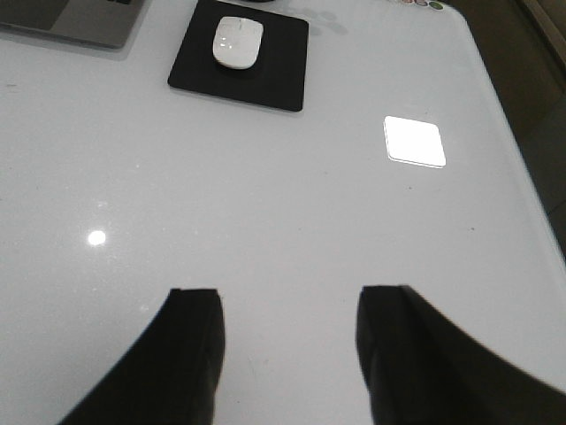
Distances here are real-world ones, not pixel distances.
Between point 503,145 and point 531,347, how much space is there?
0.897 ft

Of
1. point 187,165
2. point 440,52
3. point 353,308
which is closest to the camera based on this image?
point 353,308

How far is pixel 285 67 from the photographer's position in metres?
0.578

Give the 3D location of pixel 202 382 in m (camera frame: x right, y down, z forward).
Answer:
(-0.015, 0.034, 0.083)

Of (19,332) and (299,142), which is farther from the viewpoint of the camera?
(299,142)

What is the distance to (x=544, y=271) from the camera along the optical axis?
45.7 centimetres

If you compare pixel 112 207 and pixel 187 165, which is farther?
pixel 187 165

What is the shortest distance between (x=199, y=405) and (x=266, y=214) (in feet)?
1.160

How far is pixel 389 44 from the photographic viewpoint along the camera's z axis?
26.19 inches

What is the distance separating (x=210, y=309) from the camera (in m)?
0.100

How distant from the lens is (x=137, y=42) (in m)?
0.554

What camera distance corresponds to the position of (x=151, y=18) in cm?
59.0

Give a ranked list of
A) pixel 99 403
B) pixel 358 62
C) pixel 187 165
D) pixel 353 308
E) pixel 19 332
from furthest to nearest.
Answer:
pixel 358 62
pixel 187 165
pixel 353 308
pixel 19 332
pixel 99 403

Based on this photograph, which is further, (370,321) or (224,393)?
(224,393)

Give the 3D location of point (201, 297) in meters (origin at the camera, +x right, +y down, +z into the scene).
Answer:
(-0.019, 0.023, 0.105)

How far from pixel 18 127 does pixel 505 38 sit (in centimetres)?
122.6

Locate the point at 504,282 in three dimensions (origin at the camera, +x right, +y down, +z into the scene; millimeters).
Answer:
(224, 79, 439)

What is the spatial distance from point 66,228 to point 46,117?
0.142 m

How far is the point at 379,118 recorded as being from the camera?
1.827ft

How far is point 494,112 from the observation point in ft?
2.009

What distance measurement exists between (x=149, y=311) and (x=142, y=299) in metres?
0.012

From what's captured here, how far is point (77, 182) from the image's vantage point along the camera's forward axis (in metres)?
0.413

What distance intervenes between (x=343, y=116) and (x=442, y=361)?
486 mm
